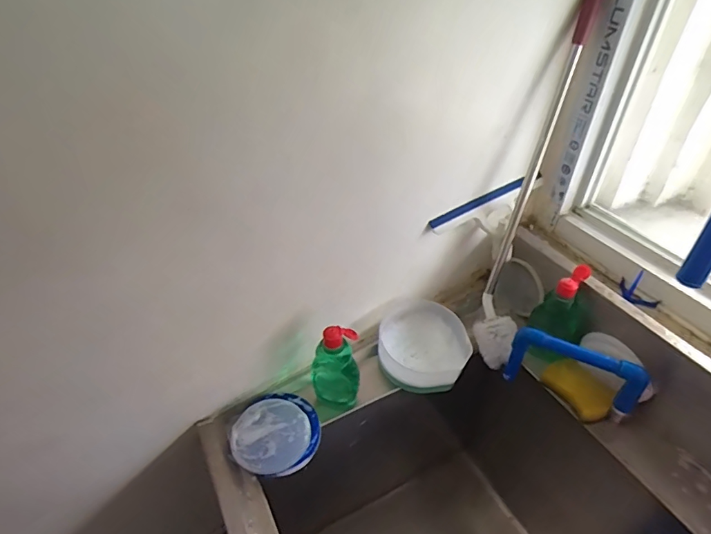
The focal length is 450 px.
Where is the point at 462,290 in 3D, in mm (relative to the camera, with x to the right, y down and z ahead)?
(201, 45, 850)

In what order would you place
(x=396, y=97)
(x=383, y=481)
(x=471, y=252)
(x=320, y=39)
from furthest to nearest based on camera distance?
(x=383, y=481) > (x=471, y=252) > (x=396, y=97) > (x=320, y=39)

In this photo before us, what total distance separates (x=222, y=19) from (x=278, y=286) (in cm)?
35.4

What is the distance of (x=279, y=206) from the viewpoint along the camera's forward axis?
1.836 ft

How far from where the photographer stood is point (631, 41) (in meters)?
0.627

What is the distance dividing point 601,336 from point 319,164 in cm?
49.6

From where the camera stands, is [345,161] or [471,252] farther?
[471,252]

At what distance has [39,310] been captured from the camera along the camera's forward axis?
1.376 ft

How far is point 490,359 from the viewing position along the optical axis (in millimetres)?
746

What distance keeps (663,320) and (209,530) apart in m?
0.858

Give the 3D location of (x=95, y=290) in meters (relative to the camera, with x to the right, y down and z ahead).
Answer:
(-0.251, 0.023, 0.438)

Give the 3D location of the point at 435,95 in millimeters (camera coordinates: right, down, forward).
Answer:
(108, -230, 612)

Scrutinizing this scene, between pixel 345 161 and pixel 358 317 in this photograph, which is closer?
pixel 345 161

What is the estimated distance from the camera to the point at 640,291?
70.8cm

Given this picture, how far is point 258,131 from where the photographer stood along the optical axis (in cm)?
46.0

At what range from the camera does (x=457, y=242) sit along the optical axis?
0.788 m

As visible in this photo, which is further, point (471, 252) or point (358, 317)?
point (471, 252)

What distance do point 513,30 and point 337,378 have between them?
0.545 m

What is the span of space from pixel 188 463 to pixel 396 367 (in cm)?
35.2

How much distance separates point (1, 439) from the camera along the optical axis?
1.647 feet

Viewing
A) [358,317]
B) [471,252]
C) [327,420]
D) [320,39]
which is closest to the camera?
[320,39]

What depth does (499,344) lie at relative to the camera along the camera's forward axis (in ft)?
2.405

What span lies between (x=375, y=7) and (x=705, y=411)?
68.6 cm
